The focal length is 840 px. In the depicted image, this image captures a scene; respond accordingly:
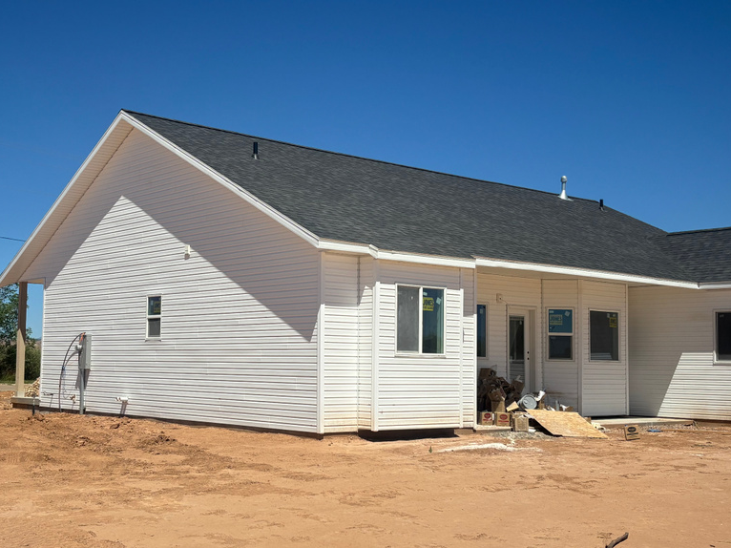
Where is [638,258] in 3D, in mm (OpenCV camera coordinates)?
(7011, -397, 22023)

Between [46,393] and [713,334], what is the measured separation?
16835 millimetres

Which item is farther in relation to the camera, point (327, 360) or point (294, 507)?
point (327, 360)

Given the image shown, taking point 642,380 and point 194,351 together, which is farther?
point 642,380

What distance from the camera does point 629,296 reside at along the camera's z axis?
72.6ft

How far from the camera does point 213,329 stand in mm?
16620

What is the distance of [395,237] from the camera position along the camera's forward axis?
1567 centimetres

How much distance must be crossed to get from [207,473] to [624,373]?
1237 centimetres

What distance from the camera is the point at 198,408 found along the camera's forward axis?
16.9 meters

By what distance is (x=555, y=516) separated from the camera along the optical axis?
9.11 m

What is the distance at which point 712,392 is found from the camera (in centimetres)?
2061

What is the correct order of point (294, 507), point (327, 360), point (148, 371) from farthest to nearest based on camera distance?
1. point (148, 371)
2. point (327, 360)
3. point (294, 507)

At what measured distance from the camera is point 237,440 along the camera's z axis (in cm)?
1490

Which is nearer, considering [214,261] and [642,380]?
[214,261]

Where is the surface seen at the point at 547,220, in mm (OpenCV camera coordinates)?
(4902, -1452, 23055)

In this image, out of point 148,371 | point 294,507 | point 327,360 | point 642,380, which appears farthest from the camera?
point 642,380

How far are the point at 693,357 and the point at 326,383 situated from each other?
423 inches

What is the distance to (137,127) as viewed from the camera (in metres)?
18.3

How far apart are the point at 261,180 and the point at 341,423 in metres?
5.21

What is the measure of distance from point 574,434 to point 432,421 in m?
3.11

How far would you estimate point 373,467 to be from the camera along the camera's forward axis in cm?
1232

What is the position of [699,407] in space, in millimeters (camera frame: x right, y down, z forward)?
(8116, 3245, 20810)

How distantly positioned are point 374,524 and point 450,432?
7716 mm
